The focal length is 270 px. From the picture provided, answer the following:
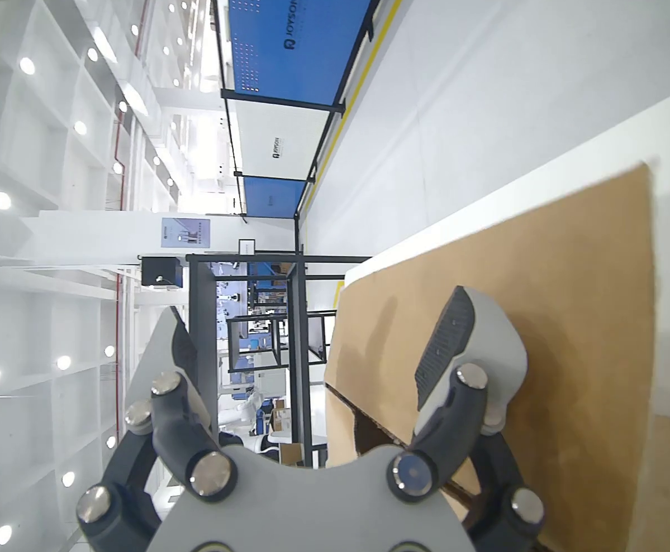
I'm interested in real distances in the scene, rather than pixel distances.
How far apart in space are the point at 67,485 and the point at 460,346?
5.539 m

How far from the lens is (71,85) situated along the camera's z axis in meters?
3.115

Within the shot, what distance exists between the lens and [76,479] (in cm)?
333.6

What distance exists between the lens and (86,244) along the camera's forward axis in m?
3.053

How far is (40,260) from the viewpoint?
112.51 inches

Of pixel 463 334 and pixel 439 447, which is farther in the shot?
pixel 463 334

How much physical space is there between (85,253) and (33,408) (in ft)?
6.721

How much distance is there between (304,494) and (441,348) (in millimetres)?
58

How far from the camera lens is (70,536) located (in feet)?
9.846

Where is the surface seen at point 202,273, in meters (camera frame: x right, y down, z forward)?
(-0.414, -0.001, 0.821)

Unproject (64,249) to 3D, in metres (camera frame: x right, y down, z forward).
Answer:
(-3.243, -0.311, 2.968)

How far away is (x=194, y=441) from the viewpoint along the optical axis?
0.062m

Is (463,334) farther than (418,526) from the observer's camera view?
Yes

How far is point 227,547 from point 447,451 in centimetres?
5.0

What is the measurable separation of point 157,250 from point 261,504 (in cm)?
393.4

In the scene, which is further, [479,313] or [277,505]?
[479,313]

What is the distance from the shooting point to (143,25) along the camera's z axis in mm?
3812

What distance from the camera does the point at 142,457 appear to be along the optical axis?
0.217 feet

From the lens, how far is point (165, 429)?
6.4 centimetres

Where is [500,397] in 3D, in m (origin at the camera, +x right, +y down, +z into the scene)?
(0.047, 0.035, 0.077)
